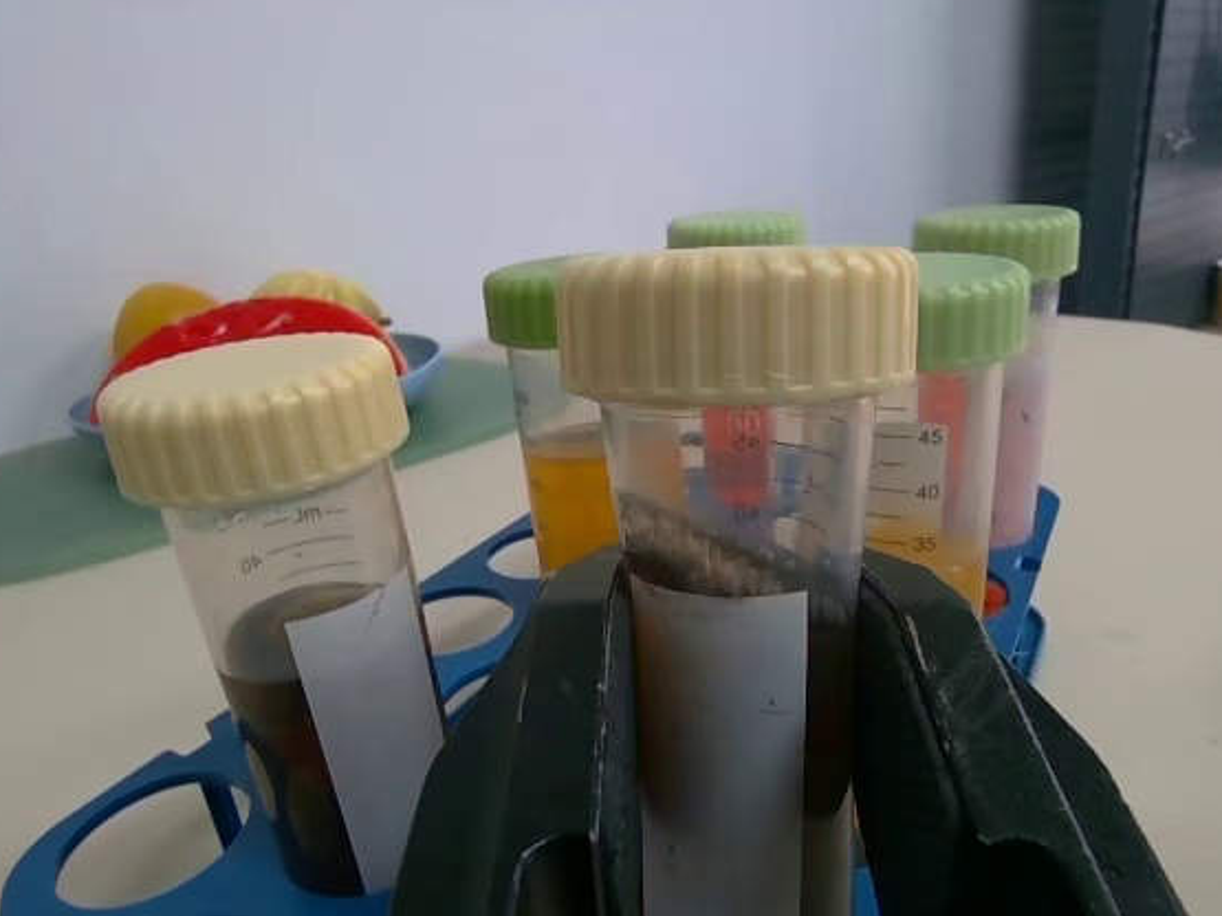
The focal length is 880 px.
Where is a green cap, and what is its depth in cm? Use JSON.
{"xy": [1038, 238], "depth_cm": 16.8}
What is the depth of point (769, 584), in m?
0.076
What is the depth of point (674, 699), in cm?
8.0
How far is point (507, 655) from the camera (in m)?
0.075
